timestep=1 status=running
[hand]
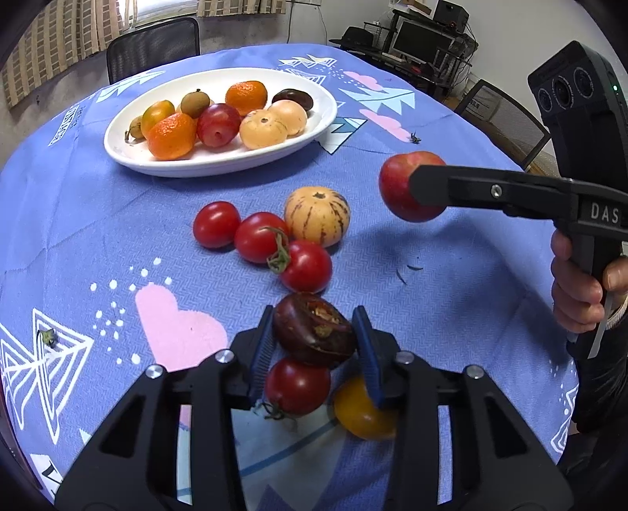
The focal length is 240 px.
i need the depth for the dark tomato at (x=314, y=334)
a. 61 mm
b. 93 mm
b

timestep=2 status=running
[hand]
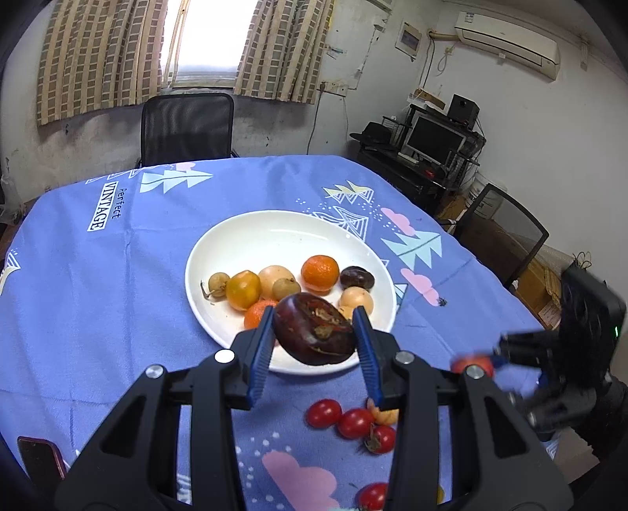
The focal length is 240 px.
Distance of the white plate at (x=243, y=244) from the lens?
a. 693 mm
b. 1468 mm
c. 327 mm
c

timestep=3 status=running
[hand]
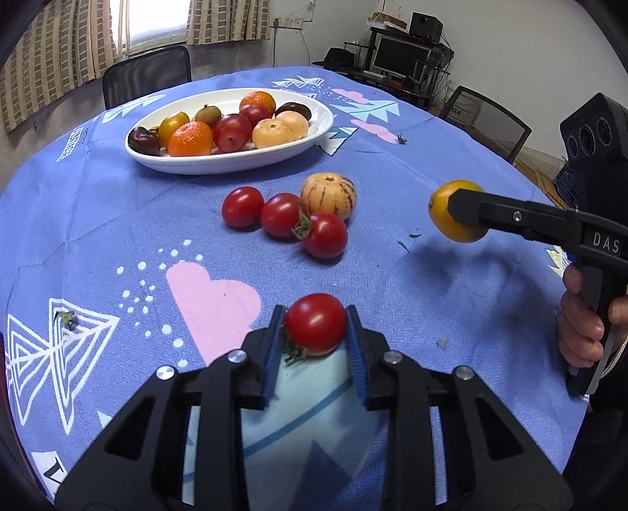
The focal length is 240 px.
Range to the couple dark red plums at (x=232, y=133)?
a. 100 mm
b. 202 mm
b

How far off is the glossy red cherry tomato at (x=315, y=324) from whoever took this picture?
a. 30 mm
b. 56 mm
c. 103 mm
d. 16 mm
c

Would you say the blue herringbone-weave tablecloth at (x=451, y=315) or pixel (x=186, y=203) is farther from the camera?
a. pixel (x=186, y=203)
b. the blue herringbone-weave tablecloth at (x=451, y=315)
a

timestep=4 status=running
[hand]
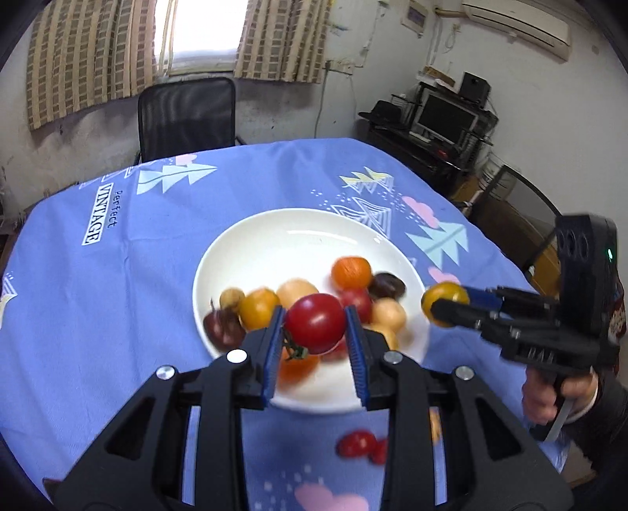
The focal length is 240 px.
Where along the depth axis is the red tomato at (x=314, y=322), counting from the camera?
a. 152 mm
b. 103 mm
b

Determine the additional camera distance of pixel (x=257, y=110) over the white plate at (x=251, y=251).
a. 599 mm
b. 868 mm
b

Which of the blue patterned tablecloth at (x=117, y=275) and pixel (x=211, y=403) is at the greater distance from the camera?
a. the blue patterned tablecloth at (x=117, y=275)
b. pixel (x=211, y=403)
a

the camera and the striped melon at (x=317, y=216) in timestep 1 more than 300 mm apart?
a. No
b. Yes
a

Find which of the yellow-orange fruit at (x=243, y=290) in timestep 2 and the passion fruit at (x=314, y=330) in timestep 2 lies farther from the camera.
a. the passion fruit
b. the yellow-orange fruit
b

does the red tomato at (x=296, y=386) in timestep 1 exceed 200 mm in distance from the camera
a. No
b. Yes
a

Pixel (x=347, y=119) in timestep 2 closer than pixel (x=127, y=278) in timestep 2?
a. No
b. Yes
a

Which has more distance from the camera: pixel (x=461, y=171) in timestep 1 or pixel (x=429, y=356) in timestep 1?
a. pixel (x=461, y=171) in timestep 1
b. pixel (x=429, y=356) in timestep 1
b

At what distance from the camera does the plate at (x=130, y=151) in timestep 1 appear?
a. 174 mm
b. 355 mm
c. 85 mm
a

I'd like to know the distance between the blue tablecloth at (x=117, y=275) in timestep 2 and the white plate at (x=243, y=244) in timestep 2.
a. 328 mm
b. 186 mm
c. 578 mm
b

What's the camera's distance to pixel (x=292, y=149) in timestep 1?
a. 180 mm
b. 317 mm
a

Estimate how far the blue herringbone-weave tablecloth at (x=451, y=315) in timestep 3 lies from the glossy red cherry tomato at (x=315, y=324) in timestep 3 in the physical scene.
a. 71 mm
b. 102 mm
b

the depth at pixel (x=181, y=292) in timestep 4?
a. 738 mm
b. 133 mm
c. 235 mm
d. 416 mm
c

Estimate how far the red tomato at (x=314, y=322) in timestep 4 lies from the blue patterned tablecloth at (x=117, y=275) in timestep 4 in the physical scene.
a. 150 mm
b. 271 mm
b

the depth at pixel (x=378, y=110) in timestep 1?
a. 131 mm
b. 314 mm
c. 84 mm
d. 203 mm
b

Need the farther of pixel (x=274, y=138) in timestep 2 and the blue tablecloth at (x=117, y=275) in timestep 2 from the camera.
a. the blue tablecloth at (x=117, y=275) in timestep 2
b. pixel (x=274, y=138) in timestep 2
b

